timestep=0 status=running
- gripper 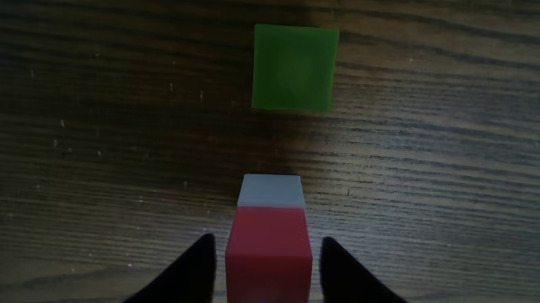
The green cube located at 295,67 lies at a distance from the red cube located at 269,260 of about 0.060 m.
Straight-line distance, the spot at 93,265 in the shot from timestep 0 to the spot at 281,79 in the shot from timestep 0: 0.143 m.
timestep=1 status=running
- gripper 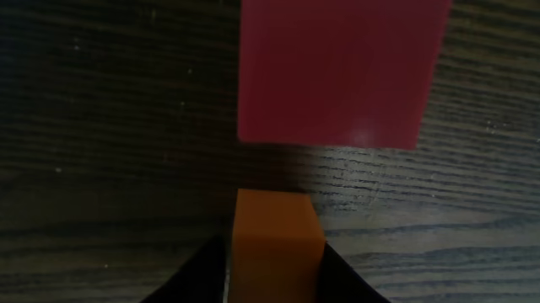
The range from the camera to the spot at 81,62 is 0.082 m.
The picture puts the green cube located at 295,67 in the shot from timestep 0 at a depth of 0.087 m.
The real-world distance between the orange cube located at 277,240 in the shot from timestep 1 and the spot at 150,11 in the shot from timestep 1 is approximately 0.074 m.
